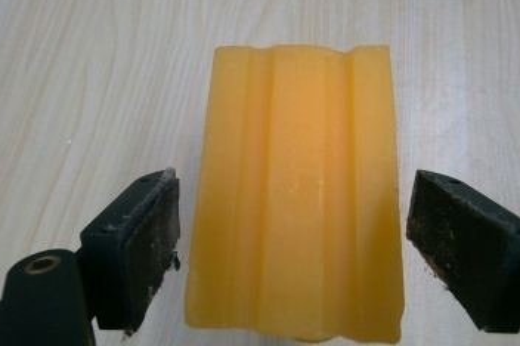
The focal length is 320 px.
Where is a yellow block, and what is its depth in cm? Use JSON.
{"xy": [296, 191], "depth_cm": 11.0}
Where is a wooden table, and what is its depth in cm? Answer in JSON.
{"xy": [64, 102], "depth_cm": 23.5}
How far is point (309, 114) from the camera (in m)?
0.118
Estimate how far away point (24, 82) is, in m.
0.244
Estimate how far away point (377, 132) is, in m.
0.115
